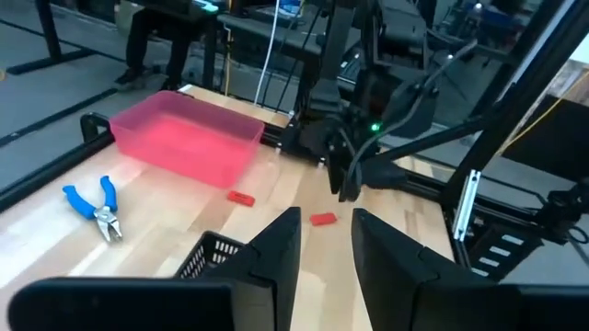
side offset from the jaws to the black basket at x=215, y=247: left 12.9 centimeters
the black basket at x=215, y=247 offset from the jaw tips along pointing direction: 26.8 centimeters
Vertical end effector aim correction toward the black basket at x=215, y=247 (wrist cam): down
